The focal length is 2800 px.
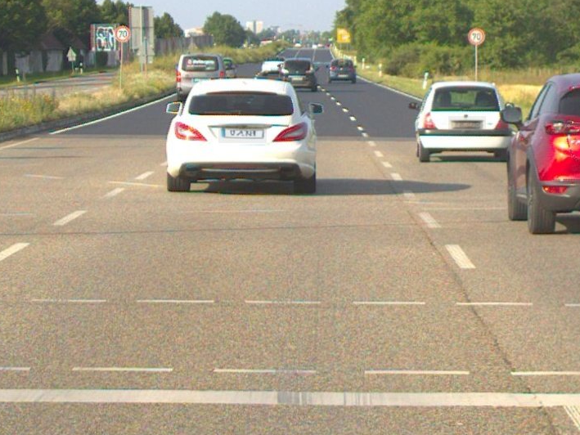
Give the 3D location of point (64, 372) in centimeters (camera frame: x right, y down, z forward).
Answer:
(-120, 82, 1494)

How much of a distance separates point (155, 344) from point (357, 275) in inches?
231

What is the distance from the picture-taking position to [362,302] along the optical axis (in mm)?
19473

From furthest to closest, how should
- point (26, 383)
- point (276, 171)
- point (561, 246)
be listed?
point (276, 171) > point (561, 246) > point (26, 383)

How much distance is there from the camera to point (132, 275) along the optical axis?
2194cm

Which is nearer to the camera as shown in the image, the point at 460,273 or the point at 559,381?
the point at 559,381

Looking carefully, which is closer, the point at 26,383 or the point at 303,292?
the point at 26,383

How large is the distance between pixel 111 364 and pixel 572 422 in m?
3.27

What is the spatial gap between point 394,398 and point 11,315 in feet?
16.0

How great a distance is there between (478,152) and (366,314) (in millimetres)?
29181

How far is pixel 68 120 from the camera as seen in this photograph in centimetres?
6628

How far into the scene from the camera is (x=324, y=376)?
14.8 m

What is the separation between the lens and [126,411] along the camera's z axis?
43.2ft

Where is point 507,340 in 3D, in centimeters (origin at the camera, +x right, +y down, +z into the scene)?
(131, 74, 1695)

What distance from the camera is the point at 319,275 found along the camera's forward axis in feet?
72.7

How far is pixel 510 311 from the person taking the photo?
1902 cm

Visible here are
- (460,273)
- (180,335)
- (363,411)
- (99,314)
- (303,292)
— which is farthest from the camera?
(460,273)

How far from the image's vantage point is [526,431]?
12.5 metres

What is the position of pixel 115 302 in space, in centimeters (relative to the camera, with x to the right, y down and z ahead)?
(-120, 59, 1938)

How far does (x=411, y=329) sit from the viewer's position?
692 inches

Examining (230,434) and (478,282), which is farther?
(478,282)

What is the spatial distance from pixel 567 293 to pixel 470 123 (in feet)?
89.6

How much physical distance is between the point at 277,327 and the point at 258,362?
2120mm
